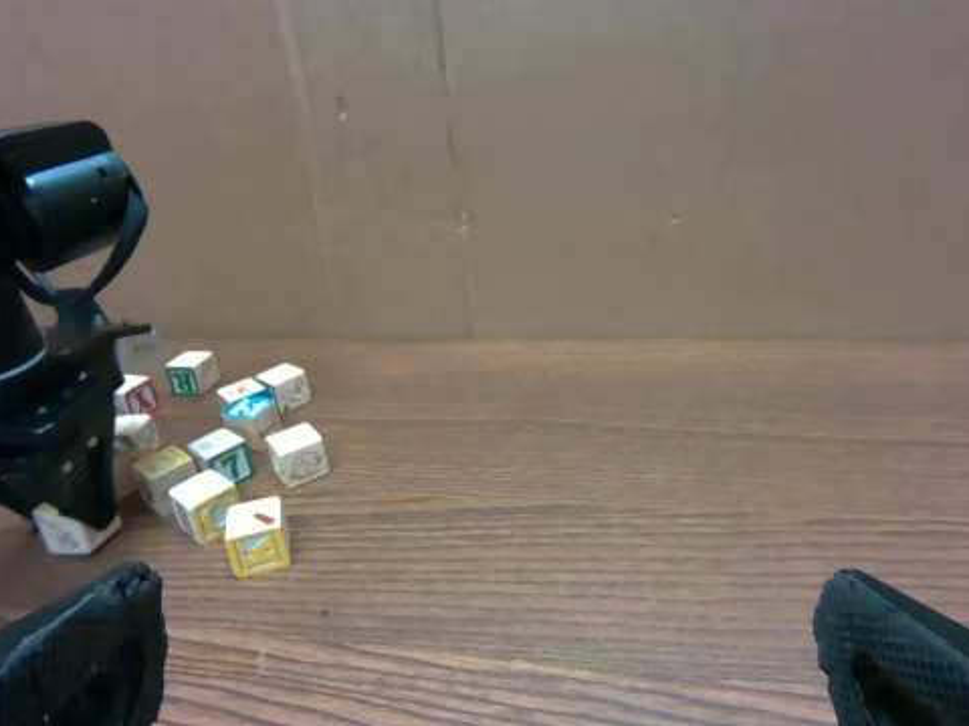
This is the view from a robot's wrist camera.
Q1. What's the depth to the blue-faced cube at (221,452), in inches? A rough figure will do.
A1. approximately 17 inches

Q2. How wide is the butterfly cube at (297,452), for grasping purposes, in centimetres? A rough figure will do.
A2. approximately 4 centimetres

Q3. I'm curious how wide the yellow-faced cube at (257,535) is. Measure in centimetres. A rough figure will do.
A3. approximately 3 centimetres

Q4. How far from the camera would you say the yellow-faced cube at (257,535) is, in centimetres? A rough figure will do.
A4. approximately 36 centimetres

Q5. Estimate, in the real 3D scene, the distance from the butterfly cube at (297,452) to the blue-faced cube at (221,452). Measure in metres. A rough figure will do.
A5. approximately 0.05 metres

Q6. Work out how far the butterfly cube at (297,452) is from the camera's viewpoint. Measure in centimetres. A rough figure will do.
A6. approximately 44 centimetres

